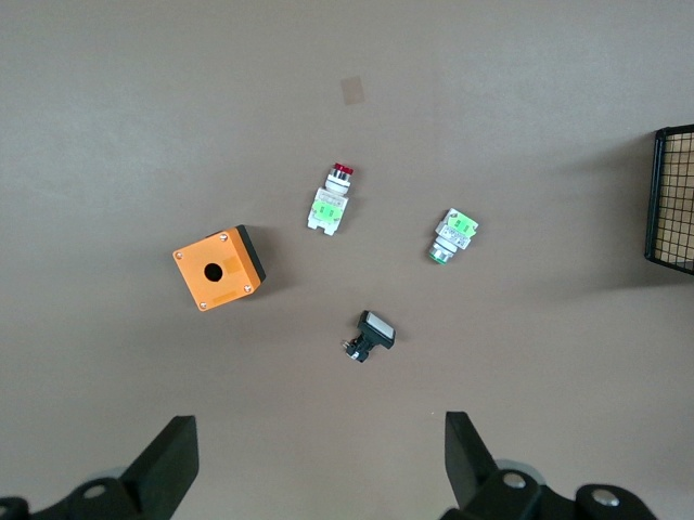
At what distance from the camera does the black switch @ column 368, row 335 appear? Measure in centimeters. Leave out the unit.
52.4

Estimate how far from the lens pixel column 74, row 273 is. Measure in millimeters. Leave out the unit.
551

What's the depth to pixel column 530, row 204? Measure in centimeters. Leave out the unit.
50.9

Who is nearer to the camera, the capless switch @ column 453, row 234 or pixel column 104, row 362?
capless switch @ column 453, row 234

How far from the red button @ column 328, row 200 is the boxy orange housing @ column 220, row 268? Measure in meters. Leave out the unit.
0.149

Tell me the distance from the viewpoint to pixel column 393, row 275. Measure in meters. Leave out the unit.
0.536

